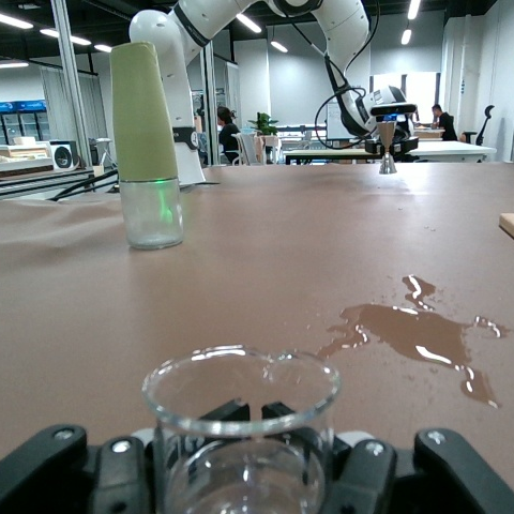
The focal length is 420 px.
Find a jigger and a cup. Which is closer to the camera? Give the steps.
Jigger: pixel (387, 127), depth ≈ 92.8 cm
Cup: pixel (244, 438), depth ≈ 10.9 cm
Comparison: 10.9 < 92.8
Closer to the camera: cup
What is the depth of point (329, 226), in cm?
59.9
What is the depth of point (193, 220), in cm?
67.6
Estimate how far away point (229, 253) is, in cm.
48.4
